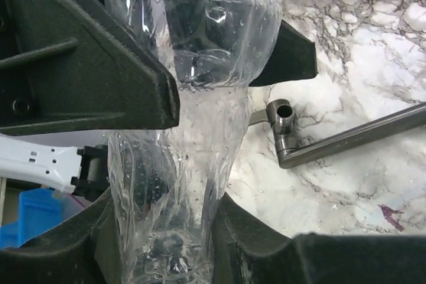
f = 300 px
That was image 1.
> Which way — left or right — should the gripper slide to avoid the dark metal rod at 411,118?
Left
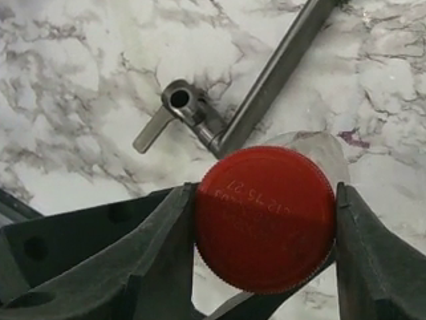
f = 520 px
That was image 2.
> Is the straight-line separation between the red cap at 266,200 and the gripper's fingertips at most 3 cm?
Yes
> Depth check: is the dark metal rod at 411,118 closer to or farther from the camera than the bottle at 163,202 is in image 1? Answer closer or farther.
Farther
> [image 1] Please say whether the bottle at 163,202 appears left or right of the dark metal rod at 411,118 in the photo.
Left
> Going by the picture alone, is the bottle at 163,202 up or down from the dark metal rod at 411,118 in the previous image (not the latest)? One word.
Down
